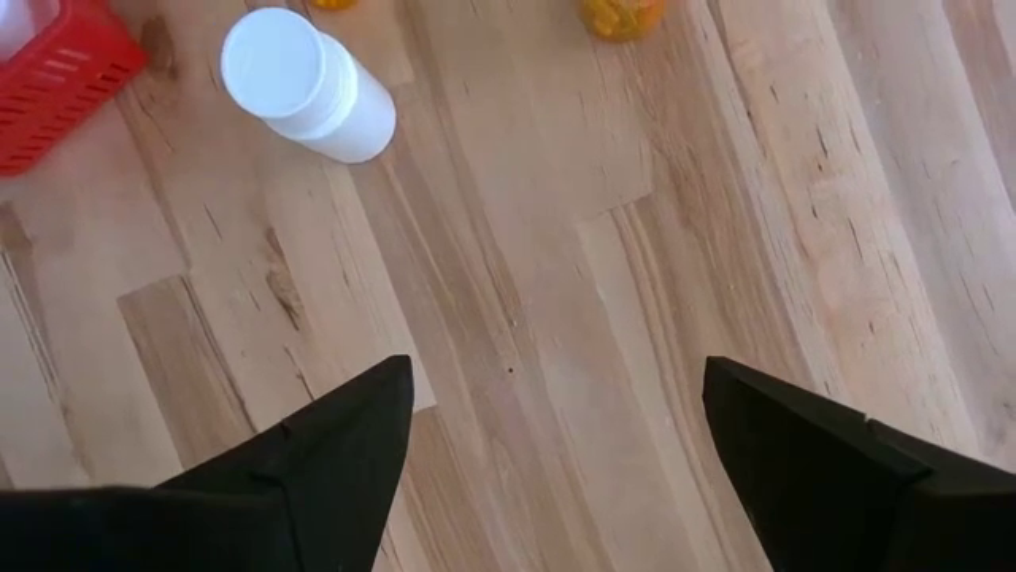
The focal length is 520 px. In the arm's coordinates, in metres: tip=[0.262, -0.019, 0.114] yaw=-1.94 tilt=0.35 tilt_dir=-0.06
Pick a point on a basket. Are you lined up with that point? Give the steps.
Basket: at (80, 61)
Where the gripper would land: (571, 322)
Offset right in the picture ≈ -0.201 m
Offset up in the picture ≈ 0.110 m
Picture right, in the arm's axes = (cos(yaw), sin(yaw)) = (cos(-1.94), sin(-1.94)) = (-0.361, -0.933)
Picture up, in the arm's axes = (-sin(yaw), cos(yaw)) = (0.933, -0.361)
Move = offset right × picture right + offset up × picture up = -0.201 × (-0.361, -0.933) + 0.110 × (0.933, -0.361) = (0.175, 0.148) m
Target = tip + move = (0.262, -0.019) + (0.175, 0.148) = (0.437, 0.129) m
Length of the move = √(0.175² + 0.148²) = 0.229 m
Lined up (within 0.02 m)? 0.229 ≥ 0.02, so no
